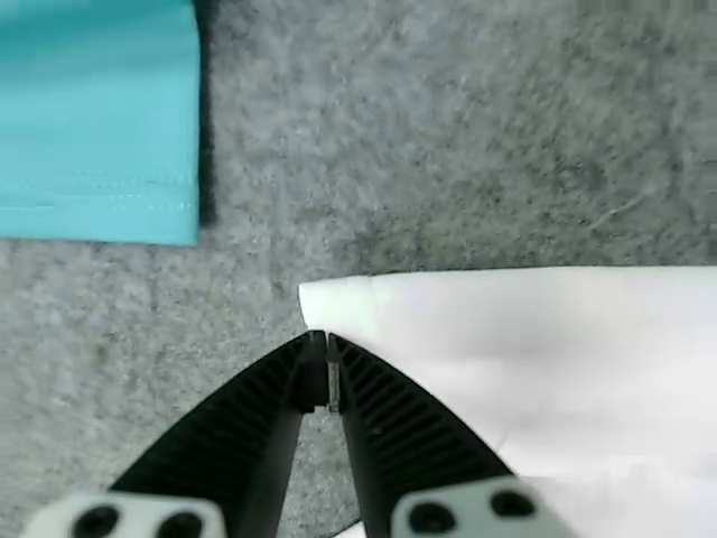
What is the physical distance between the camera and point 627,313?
5.73 inches

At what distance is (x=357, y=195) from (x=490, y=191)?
37 mm

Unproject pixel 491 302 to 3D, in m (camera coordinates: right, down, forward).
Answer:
(0.042, 0.011, 0.146)

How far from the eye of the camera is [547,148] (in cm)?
14.0

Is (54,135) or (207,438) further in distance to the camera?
(54,135)

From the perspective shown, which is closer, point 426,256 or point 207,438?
point 207,438

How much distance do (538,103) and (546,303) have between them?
0.055 metres

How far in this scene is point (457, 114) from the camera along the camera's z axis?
5.39 inches

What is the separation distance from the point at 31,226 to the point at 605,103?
0.160 m

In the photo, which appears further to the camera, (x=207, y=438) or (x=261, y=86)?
(x=261, y=86)

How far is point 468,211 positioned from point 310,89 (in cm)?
5.5

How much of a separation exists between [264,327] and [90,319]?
0.173 feet

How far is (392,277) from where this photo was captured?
0.146 meters

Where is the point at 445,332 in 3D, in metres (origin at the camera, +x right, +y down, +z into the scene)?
(0.029, 0.020, 0.147)

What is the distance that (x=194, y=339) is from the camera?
0.517 feet

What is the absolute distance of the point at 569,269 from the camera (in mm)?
147

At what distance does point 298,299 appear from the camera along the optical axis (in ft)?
0.504

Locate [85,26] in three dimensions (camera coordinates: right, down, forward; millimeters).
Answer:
(-63, -58, 125)

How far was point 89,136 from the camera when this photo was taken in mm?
137

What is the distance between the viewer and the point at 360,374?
0.374ft

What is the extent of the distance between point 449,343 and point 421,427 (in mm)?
55
